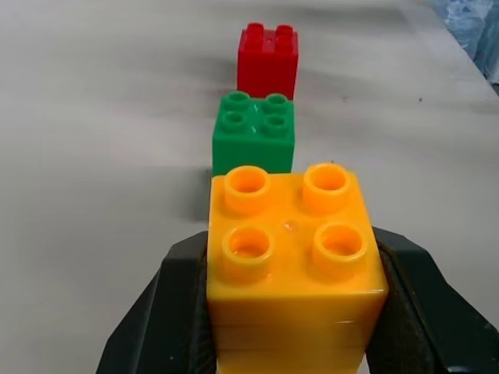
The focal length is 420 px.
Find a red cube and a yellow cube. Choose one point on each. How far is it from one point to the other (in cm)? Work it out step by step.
Red cube: pixel (268, 58), depth ≈ 21.5 cm
Yellow cube: pixel (291, 273), depth ≈ 7.5 cm
Offset in the image plane ≈ 9.2 cm
Depth offset = 21.5 - 7.5 = 14.0 cm
Straight-line distance = √(offset in the image plane² + depth offset²) = √(9.2² + 14.0²) = 16.8 cm
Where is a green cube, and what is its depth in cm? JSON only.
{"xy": [253, 133], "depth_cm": 16.5}
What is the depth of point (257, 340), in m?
0.08
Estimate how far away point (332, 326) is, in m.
0.08
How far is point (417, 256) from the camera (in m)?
0.08
